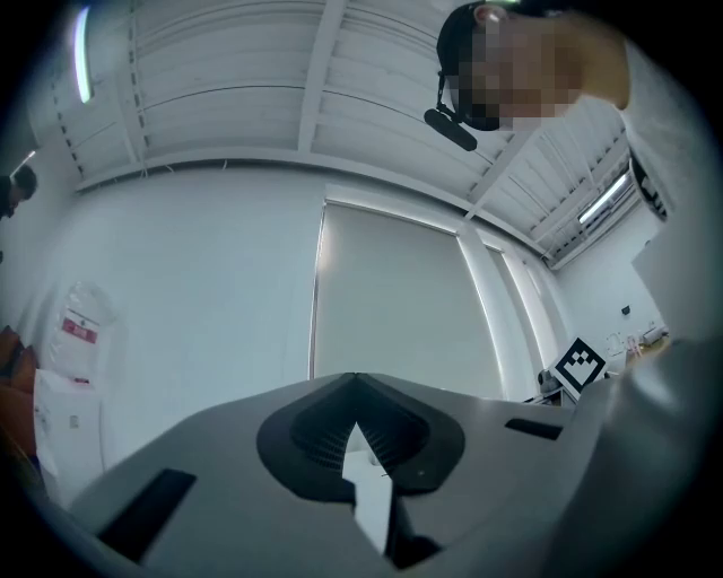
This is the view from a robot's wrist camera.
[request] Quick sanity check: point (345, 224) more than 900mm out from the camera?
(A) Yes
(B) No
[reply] A
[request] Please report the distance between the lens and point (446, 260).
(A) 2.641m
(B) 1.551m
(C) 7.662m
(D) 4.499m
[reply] B
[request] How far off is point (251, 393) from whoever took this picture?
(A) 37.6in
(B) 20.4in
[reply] B
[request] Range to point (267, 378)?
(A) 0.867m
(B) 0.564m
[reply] B
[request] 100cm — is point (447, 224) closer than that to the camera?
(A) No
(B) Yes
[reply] A
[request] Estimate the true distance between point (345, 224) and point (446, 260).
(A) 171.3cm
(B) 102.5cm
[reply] B
